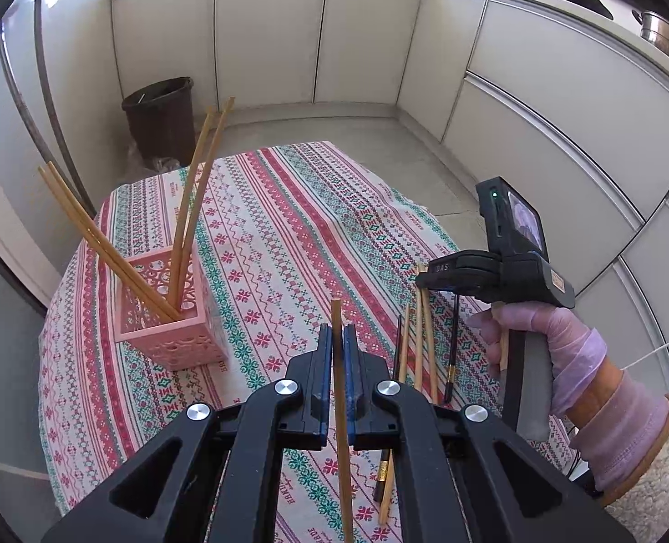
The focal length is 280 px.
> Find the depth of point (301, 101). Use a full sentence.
Point (301, 101) appears at a camera distance of 103.3 centimetres.
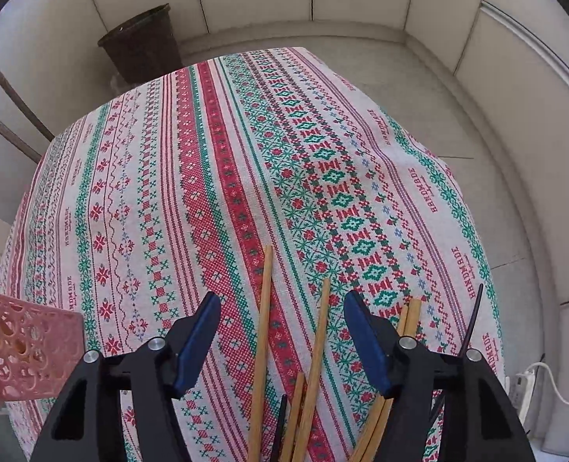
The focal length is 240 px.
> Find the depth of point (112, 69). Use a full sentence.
Point (112, 69) appears at a camera distance of 58.8 centimetres.
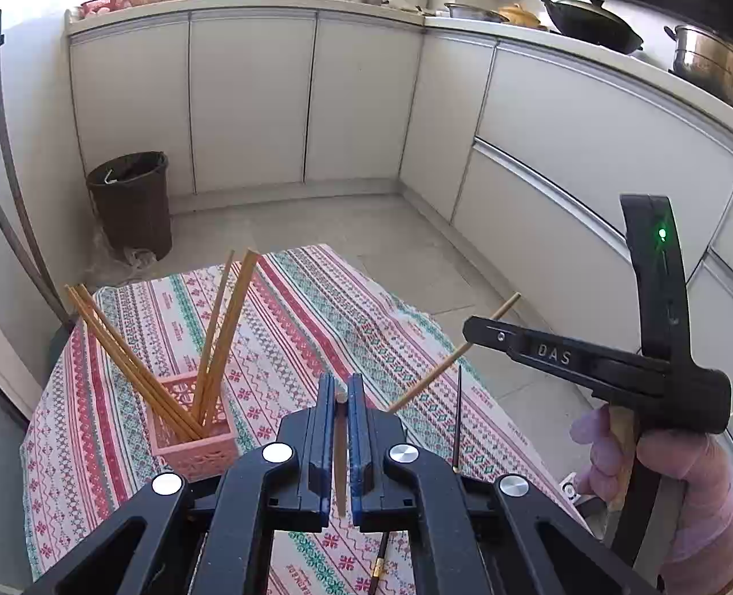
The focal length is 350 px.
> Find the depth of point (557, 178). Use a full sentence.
Point (557, 178) appears at a camera distance of 73.9 centimetres.
